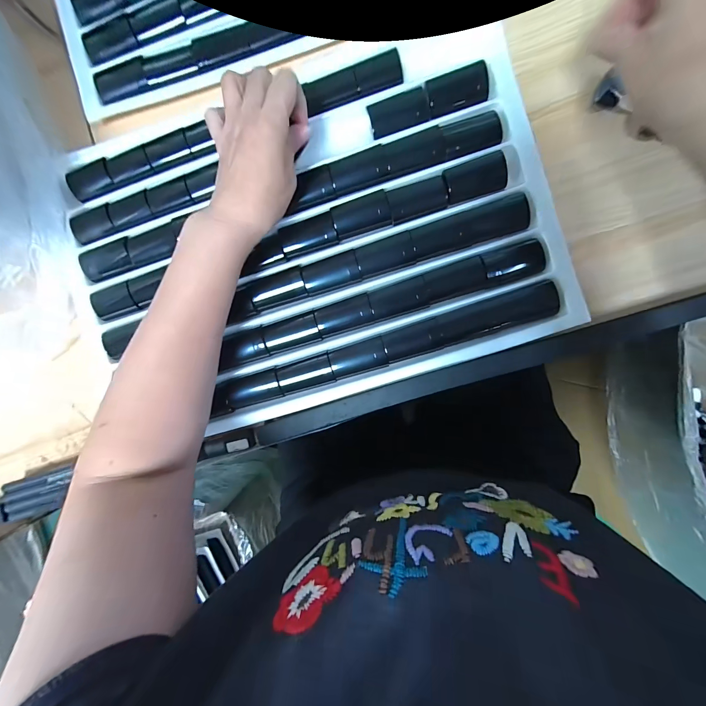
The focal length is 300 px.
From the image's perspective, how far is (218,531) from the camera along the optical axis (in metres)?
0.571

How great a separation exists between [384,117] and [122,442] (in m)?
0.378

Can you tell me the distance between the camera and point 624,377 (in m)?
0.451

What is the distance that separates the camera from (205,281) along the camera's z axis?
9.80 inches

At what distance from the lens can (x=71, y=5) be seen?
332mm

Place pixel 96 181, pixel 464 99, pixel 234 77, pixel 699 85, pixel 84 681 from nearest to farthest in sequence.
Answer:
1. pixel 84 681
2. pixel 699 85
3. pixel 234 77
4. pixel 464 99
5. pixel 96 181

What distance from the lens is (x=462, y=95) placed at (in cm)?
30.0

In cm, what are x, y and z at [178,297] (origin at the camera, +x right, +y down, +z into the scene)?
(-14.1, -4.5, 24.6)

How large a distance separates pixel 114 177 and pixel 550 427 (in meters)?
0.621

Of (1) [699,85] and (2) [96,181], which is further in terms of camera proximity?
(2) [96,181]

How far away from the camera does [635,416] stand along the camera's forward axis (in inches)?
17.31

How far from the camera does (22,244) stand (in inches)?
11.90

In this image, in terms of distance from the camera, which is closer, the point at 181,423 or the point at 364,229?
the point at 181,423

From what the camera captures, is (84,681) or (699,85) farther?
(699,85)

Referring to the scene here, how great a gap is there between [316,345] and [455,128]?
0.256 m

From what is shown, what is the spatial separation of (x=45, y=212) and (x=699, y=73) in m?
0.526

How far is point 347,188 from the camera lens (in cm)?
30.8

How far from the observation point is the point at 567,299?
293mm

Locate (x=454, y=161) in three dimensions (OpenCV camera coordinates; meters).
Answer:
(0.101, -0.190, 0.303)

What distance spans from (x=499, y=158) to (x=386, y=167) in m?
0.109

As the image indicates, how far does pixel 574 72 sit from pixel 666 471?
1.577ft

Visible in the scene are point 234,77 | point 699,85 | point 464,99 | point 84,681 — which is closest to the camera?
point 84,681

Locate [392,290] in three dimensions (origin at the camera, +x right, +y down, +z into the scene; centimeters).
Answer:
(4.0, -6.3, 30.6)
